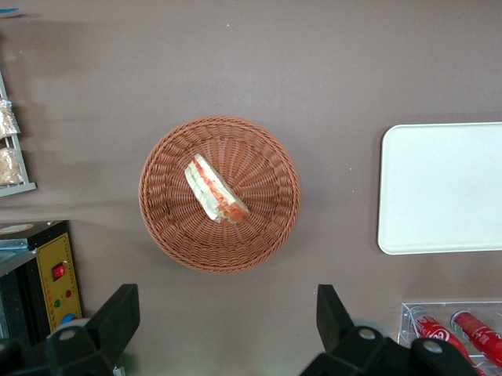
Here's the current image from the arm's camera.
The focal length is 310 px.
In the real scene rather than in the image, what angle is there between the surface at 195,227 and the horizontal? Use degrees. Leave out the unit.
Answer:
2
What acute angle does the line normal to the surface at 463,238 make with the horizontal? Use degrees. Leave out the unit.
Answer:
90
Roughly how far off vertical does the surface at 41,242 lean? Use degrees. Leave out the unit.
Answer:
1
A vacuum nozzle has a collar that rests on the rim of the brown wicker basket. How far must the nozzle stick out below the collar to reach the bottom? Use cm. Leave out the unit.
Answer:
4
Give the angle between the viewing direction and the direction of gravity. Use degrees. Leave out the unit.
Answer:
10
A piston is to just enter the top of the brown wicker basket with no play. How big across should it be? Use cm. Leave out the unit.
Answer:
27
